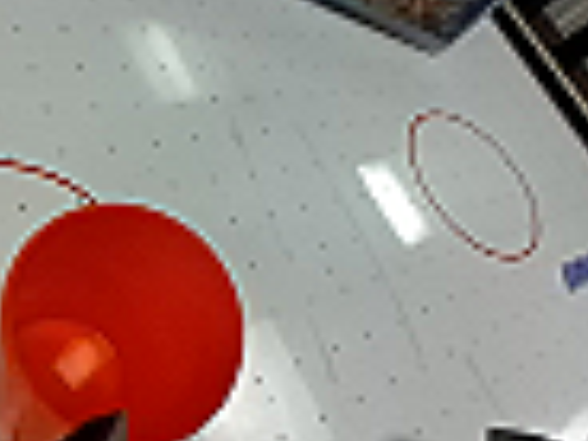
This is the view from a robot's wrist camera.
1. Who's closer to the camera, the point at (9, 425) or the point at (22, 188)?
The nearer one is the point at (9, 425).
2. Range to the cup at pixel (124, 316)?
The camera is 214mm from the cup at pixel (124, 316).
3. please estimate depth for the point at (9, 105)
I'd estimate 257mm.
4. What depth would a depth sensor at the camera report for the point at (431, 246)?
Its depth is about 387mm.
